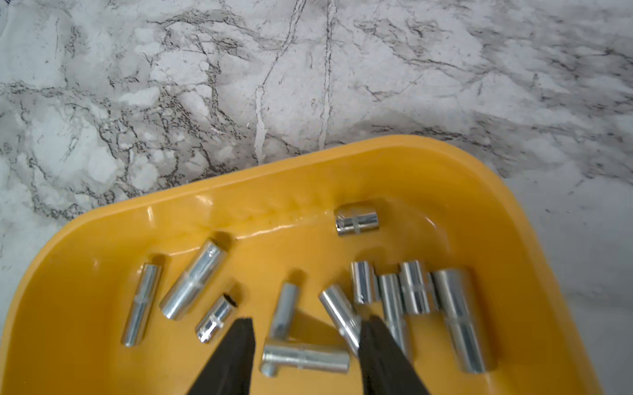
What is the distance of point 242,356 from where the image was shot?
8.6cm

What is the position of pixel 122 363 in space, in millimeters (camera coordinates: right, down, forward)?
(-123, 97, 196)

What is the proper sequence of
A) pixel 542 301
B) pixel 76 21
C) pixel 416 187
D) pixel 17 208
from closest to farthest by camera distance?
1. pixel 542 301
2. pixel 416 187
3. pixel 17 208
4. pixel 76 21

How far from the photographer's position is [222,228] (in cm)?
19.8

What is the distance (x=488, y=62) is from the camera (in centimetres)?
21.3

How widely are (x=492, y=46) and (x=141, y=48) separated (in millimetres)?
303

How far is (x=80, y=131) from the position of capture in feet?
0.840

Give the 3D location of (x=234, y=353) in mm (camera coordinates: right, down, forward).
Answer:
(-22, 37, 81)

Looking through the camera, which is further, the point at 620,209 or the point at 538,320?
the point at 620,209

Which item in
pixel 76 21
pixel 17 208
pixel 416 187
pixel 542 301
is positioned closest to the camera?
pixel 542 301

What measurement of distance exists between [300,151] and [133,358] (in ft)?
0.545

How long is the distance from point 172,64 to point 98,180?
112 millimetres

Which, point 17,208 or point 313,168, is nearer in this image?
point 313,168

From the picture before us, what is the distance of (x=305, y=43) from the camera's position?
0.242m

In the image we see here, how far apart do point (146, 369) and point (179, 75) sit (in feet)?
0.691

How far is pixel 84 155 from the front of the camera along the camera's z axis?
0.249 meters

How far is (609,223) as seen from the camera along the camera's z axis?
0.179 m

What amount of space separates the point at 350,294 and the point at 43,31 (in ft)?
1.316

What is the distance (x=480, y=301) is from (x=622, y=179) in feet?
0.373

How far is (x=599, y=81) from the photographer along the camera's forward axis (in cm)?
19.8

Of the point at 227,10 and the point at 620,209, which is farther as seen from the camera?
the point at 227,10

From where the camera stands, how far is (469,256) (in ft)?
0.548

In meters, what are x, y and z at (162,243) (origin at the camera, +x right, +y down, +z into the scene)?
(-0.103, 0.028, 0.199)
